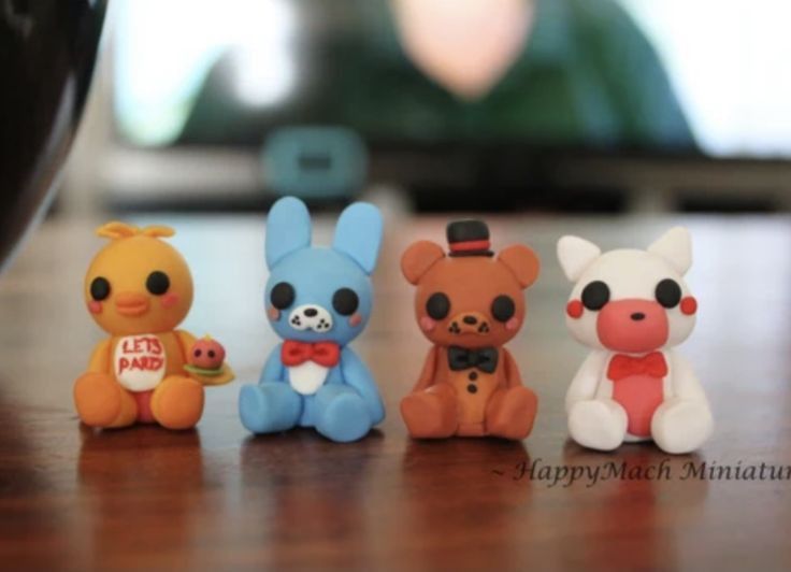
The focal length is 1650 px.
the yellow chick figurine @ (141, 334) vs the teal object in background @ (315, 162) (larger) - The teal object in background.
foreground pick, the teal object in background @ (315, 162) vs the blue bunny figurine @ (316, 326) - The blue bunny figurine.
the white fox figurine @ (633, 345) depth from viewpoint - 11 inches.
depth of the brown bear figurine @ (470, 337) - 11 inches.
